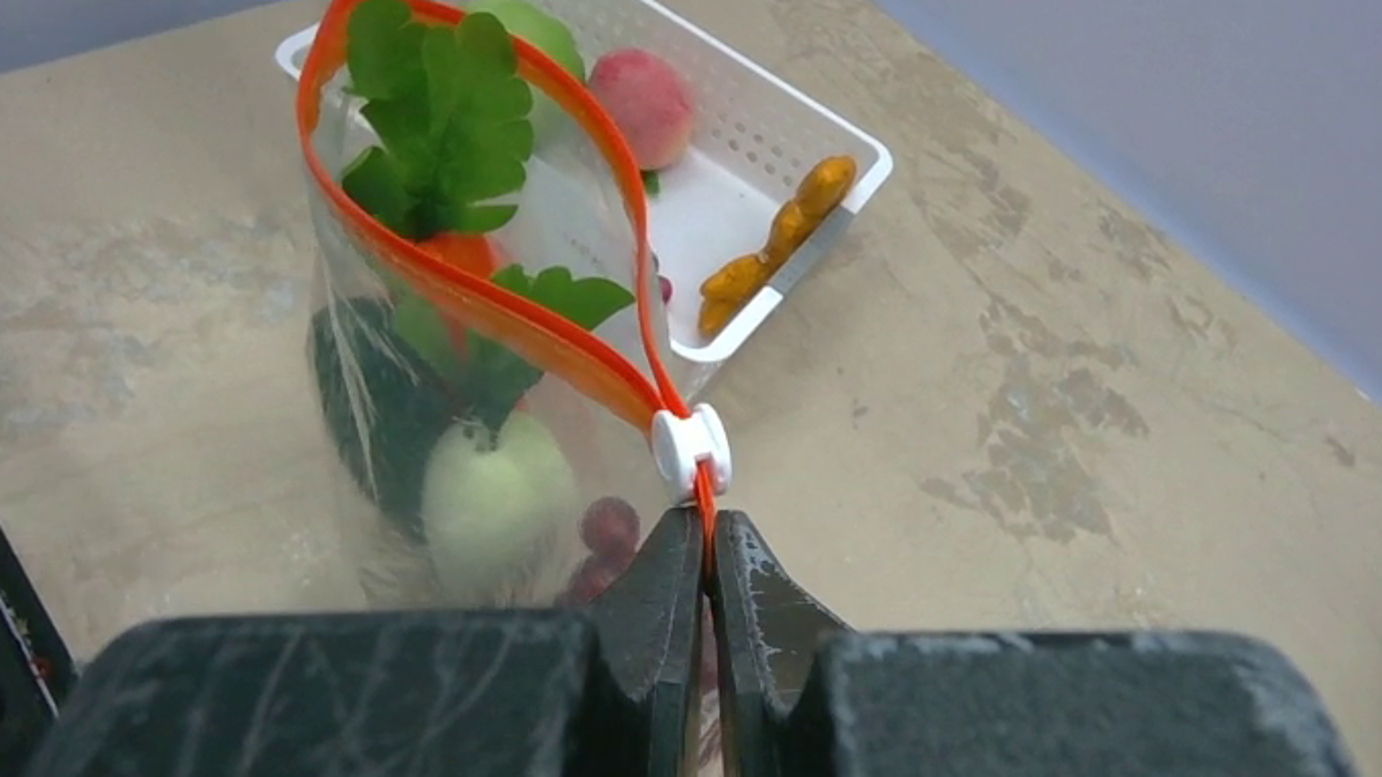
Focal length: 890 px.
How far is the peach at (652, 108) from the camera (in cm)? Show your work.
Physical size ≈ 7.6 cm
Edge pixels: (615, 50), (682, 155)
Apparent size = √((682 − 615)² + (155 − 50)²) = 125 px
Distance = focal length × physical size / apparent size = 890 × 7.6 / 125 = 54.1 cm
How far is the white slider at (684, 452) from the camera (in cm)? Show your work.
Physical size ≈ 1.2 cm
Edge pixels: (655, 458), (727, 445)
Apparent size = √((727 − 655)² + (458 − 445)²) = 73 px
Distance = focal length × physical size / apparent size = 890 × 1.2 / 73 = 14.6 cm
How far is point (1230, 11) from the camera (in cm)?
60.9
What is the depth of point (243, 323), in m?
0.46
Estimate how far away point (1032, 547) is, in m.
0.49
